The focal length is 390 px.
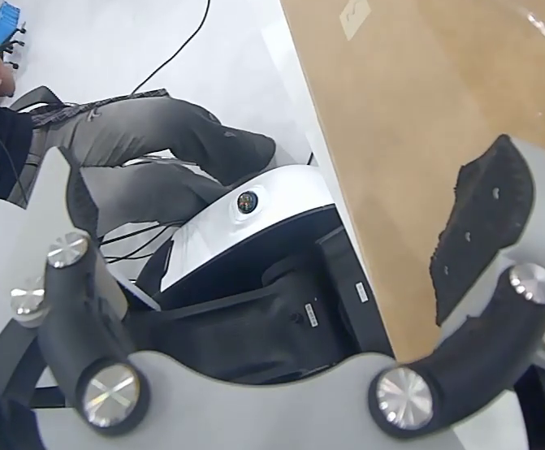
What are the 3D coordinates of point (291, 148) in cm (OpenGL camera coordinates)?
(5.3, 23.2, -120.2)

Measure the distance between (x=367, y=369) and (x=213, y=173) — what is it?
39.22 inches

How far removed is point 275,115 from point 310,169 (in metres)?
0.566

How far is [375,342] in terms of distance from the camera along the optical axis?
28.09 inches

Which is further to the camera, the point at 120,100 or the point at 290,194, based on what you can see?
the point at 120,100

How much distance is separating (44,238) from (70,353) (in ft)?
0.098

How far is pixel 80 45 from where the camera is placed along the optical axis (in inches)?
96.20

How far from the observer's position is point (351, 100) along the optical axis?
196 mm

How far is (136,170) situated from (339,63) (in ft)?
2.473

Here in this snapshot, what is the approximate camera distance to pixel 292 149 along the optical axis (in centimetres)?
119.7

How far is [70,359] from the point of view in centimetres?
7.2

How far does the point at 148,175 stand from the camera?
87.1 centimetres

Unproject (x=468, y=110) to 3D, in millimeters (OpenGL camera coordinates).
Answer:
(73, 41, -138)

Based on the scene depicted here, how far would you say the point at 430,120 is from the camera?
154 millimetres

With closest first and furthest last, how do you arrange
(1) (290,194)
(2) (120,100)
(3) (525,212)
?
(3) (525,212)
(1) (290,194)
(2) (120,100)

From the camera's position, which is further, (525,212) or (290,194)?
(290,194)

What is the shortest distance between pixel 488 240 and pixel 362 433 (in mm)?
45

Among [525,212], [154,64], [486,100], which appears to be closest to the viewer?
[525,212]

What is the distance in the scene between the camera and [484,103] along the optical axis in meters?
0.132

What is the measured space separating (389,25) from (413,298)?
125 millimetres

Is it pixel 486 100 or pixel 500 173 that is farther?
pixel 486 100

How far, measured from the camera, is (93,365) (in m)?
0.070

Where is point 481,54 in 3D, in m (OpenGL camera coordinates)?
(0.078, 0.061, -0.132)
